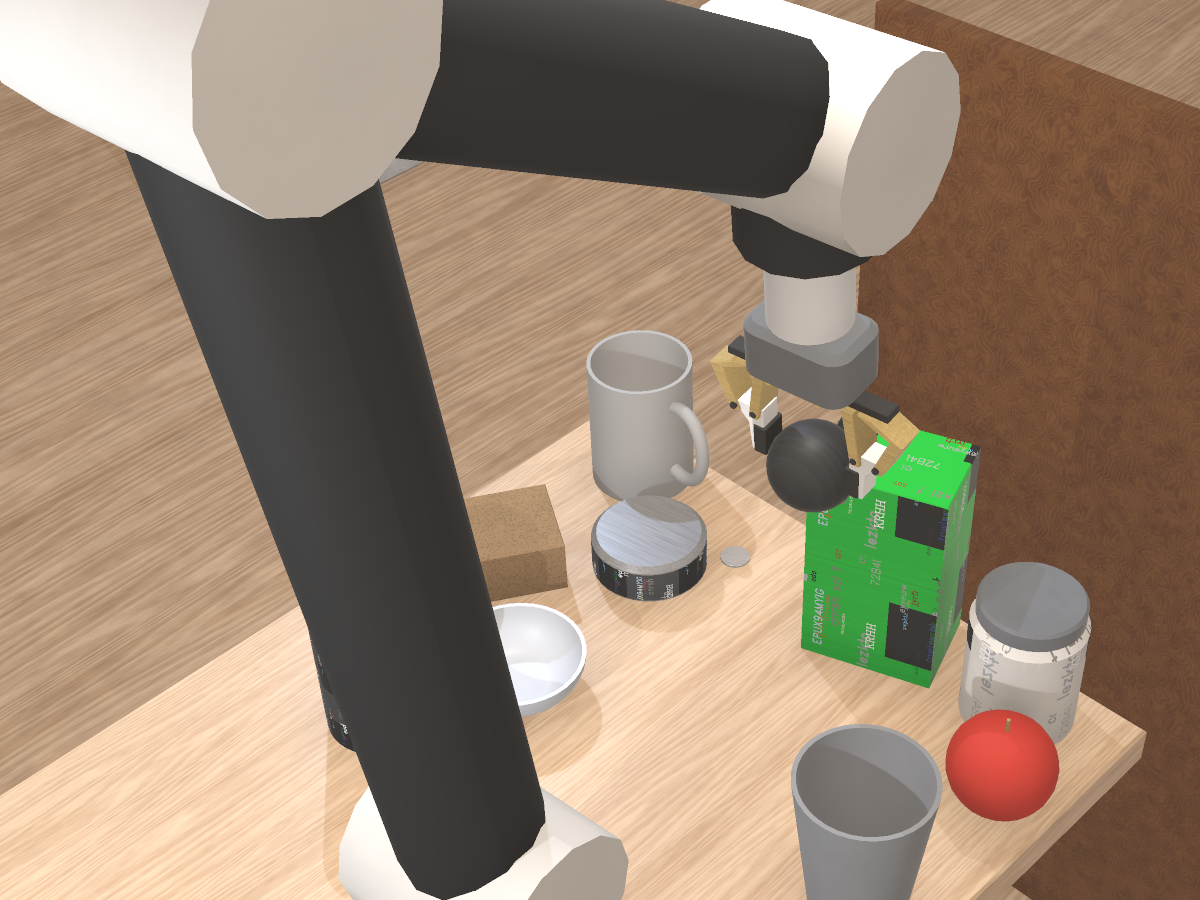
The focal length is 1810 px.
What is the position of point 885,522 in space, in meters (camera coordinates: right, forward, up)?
(0.183, 1.160, -0.047)

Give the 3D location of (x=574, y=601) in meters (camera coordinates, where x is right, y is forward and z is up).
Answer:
(-0.019, 1.314, -0.110)

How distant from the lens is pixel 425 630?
77.3cm

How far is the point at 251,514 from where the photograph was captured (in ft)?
8.274

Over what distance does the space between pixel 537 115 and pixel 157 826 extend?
66.2 centimetres

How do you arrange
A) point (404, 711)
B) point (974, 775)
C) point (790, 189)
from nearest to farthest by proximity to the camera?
point (404, 711)
point (790, 189)
point (974, 775)

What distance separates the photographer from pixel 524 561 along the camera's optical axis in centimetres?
129.9

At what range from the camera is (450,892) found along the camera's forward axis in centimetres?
91.7

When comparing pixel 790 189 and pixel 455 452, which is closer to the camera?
pixel 790 189

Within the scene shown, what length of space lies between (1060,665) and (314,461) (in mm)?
608

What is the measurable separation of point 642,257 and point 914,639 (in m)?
1.825

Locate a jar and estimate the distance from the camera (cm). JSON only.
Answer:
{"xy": [1026, 646], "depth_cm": 112.5}

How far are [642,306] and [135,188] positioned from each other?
0.987 m

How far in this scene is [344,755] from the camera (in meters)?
1.211

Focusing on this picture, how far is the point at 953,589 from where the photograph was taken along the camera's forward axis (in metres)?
1.219

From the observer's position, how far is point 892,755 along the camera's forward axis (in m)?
1.068

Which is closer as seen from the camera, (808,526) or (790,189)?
(790,189)

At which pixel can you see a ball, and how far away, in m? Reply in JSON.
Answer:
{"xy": [809, 465], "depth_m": 1.064}

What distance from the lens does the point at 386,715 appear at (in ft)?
2.657
